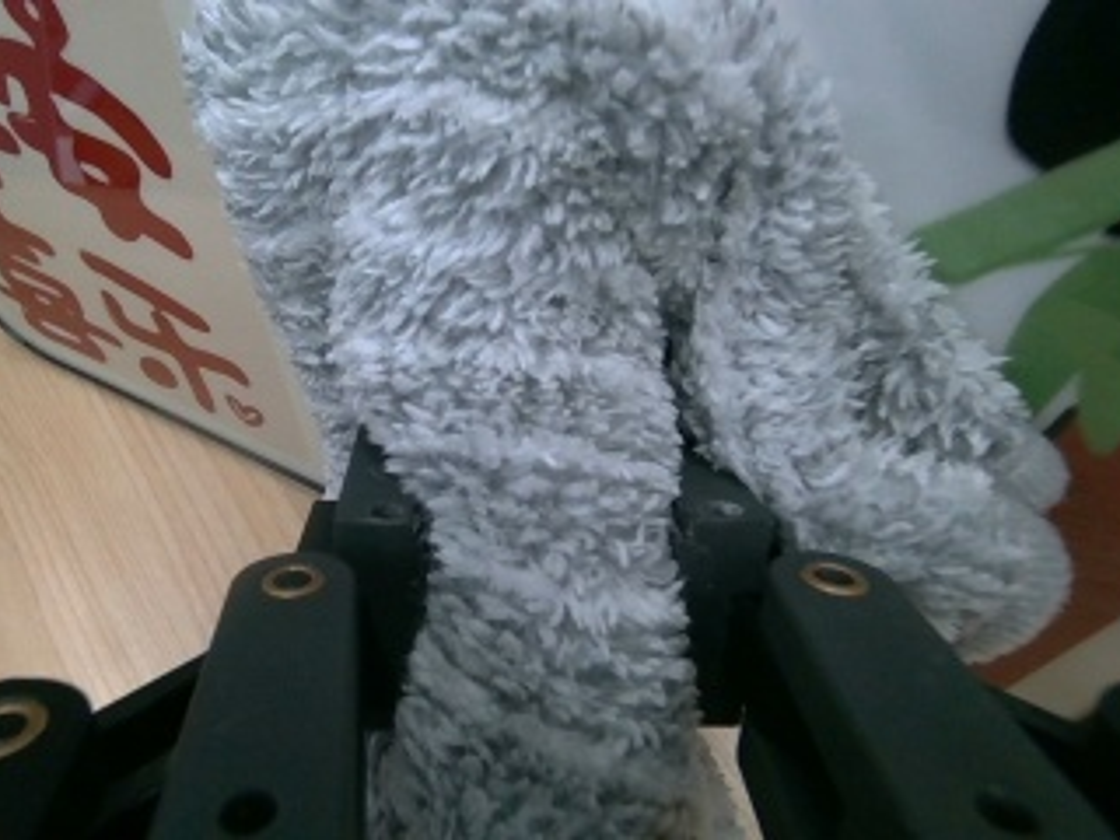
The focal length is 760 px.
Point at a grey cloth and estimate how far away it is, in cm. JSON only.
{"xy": [540, 351], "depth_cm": 7.6}
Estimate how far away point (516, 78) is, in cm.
7.3
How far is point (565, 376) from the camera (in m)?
0.076
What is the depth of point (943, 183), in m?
0.086
